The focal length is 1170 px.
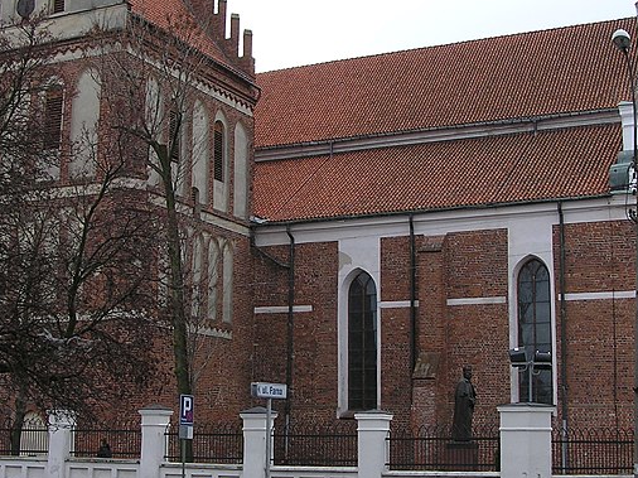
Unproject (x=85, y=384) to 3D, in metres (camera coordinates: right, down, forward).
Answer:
(-3.13, 1.94, 15.58)

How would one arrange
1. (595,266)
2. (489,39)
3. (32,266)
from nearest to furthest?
(32,266) → (595,266) → (489,39)

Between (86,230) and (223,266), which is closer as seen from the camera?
(86,230)

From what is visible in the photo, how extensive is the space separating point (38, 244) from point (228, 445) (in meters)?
9.25

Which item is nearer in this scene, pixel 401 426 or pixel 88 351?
pixel 88 351

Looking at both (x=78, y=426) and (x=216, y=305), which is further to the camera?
(x=216, y=305)

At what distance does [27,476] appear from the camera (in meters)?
26.6

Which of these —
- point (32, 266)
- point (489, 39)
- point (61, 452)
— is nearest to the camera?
point (32, 266)

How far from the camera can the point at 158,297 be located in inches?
1108

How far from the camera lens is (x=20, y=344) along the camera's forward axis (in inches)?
587

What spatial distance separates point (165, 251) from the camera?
28764 mm

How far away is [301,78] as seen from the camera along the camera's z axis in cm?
4395

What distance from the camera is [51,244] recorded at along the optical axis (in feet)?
68.9

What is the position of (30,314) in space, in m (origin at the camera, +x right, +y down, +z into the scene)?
(-3.77, 0.99, 15.20)

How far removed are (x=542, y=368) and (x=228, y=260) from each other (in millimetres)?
11696

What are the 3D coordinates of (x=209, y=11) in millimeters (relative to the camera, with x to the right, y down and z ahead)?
(-3417, -7113, 36365)

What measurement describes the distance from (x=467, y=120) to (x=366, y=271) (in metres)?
6.48

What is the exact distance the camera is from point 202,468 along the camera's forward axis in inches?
964

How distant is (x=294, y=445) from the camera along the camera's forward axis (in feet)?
87.1

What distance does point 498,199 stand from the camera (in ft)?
109

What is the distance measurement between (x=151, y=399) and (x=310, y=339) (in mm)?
6647

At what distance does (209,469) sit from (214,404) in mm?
9297

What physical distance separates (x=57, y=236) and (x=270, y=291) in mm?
15103
